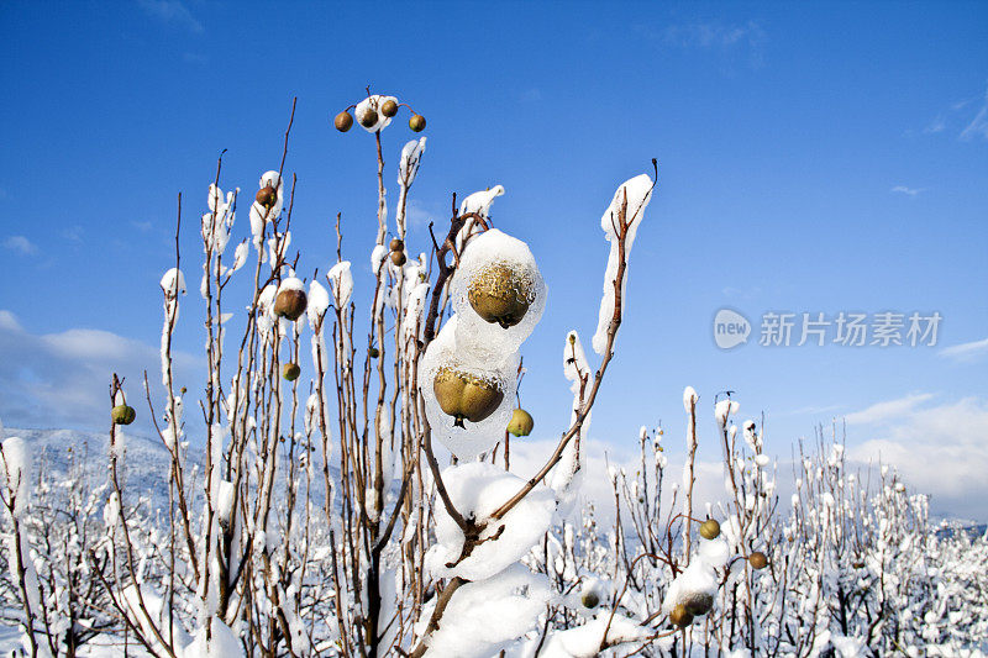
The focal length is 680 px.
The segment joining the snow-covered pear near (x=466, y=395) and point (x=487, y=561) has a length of 169mm.
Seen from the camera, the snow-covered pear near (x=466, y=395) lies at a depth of 613mm.
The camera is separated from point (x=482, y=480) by 689mm.
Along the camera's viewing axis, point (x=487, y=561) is 653mm out.
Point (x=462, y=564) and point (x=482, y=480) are 83mm apart.
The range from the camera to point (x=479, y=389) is 612mm.
